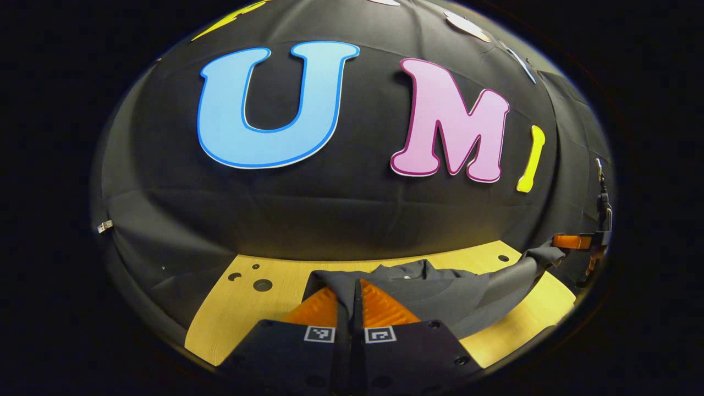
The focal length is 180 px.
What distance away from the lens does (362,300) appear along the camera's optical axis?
0.334 feet

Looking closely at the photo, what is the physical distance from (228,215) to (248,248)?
0.475ft

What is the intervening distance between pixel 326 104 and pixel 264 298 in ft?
1.668

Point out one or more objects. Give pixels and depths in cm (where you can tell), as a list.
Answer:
- grey collared shirt (434, 291)
- light wooden table (258, 307): 30.5 cm

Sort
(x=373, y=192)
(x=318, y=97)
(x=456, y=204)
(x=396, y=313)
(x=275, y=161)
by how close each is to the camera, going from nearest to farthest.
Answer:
1. (x=396, y=313)
2. (x=318, y=97)
3. (x=275, y=161)
4. (x=373, y=192)
5. (x=456, y=204)

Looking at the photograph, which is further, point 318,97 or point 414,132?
point 414,132

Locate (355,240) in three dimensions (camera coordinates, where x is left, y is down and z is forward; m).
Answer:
(-0.010, 0.114, 0.445)

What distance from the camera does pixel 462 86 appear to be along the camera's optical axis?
0.856ft

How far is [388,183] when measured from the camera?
35.8 cm

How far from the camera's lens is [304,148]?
296mm

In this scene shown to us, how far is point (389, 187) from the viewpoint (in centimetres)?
36.4

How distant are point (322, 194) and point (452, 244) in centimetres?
48.8

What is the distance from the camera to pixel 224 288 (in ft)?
1.084

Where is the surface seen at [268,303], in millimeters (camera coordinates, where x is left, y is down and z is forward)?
(204, 281, 326)

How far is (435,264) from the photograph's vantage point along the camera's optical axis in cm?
50.7

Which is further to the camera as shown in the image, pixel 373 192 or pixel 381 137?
pixel 373 192

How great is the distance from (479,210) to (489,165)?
0.167 meters

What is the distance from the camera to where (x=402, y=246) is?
489 mm
